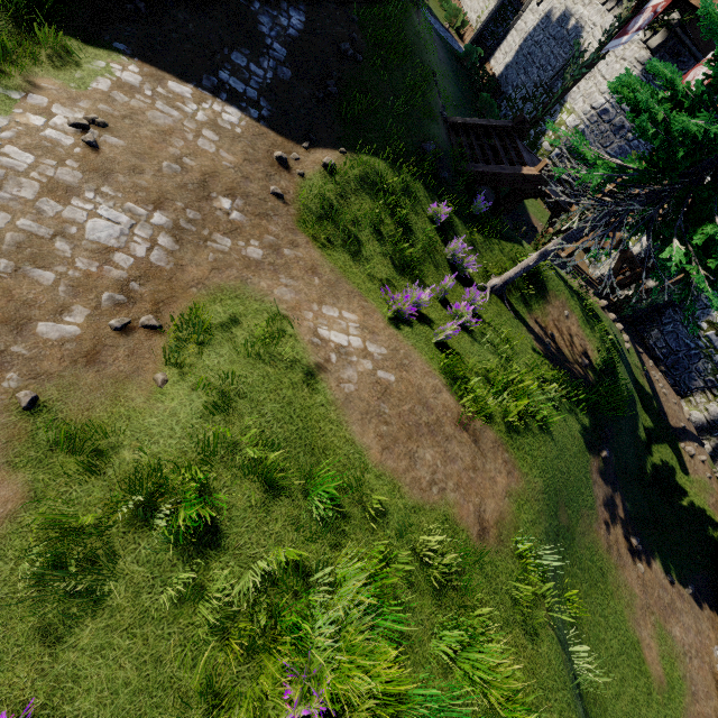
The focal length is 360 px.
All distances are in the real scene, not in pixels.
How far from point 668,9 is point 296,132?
43.7 feet

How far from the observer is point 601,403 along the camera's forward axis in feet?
33.1

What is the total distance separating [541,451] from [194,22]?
11506 mm

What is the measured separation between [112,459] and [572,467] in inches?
349

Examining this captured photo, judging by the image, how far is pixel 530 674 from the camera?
4.84m

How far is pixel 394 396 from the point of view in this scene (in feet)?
19.6

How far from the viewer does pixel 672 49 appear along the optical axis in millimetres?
16609

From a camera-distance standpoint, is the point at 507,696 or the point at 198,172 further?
the point at 198,172

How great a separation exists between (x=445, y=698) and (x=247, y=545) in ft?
8.79

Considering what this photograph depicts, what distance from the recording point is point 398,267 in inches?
331

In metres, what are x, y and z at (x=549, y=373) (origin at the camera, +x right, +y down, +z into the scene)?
(4.84, 0.36, 9.14)

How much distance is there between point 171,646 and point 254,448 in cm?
198

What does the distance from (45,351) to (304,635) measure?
4.35 m

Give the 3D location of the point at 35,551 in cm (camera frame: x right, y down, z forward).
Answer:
(-298, 177, 330)

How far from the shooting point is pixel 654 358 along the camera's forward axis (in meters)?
16.9

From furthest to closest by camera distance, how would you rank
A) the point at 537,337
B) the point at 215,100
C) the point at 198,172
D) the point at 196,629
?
the point at 537,337, the point at 215,100, the point at 198,172, the point at 196,629

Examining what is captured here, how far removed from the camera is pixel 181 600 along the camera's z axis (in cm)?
360

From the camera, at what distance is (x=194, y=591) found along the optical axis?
368 centimetres

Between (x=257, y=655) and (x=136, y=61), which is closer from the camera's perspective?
(x=257, y=655)

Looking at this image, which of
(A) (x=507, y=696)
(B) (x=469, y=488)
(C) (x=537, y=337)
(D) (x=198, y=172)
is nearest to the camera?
(A) (x=507, y=696)

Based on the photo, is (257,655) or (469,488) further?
(469,488)

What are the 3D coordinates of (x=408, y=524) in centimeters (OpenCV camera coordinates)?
(68, 227, 492)

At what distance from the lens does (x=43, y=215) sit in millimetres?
4852
